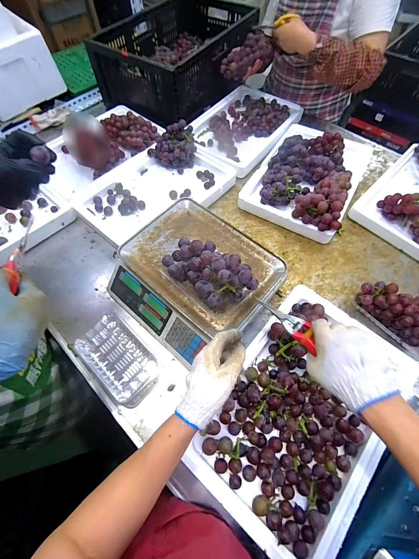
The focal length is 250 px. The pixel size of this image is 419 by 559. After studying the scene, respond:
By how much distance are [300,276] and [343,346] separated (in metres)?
0.374

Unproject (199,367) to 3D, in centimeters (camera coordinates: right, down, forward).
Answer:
(-1.4, 12.4, 35.7)

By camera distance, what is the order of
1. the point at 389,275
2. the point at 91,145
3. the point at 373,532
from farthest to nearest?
the point at 91,145, the point at 389,275, the point at 373,532

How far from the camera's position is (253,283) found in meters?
0.493

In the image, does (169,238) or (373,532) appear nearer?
(373,532)

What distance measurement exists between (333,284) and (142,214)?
0.590 m

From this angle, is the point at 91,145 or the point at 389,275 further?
the point at 91,145

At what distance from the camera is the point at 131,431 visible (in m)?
0.510

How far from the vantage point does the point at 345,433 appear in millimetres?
491

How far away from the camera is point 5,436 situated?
21.71 inches

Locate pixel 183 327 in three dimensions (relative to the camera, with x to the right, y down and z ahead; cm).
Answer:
(-5.7, 10.4, 54.3)

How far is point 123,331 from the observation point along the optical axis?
1.965ft

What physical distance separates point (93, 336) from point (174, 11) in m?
1.529

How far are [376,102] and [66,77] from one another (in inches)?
71.81

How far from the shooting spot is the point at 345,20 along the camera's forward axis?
799 millimetres

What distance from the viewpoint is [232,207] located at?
817 millimetres

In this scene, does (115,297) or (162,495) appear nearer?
(162,495)

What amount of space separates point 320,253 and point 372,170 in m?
0.459

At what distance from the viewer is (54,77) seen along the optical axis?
1051 mm

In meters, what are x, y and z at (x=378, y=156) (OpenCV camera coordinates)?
(0.639, -0.468, 0.955)

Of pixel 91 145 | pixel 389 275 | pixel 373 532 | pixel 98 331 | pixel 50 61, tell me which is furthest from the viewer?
pixel 50 61

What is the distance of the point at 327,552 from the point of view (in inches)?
15.80

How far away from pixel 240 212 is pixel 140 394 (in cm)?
58.2
